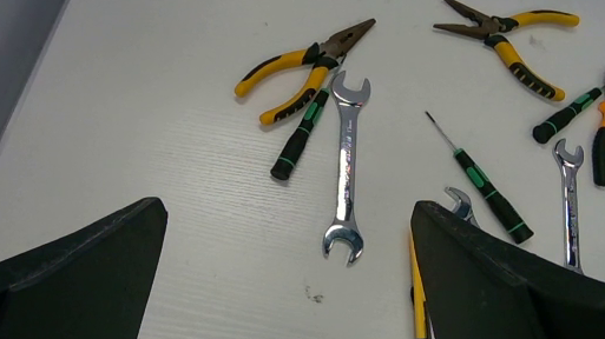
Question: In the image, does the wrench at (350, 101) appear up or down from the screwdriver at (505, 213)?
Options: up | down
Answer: up

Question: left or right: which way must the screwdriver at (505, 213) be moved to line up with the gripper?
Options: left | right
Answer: left

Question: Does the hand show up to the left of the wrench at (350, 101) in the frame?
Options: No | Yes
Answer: Yes

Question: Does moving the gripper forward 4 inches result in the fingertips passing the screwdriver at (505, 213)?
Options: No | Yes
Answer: No

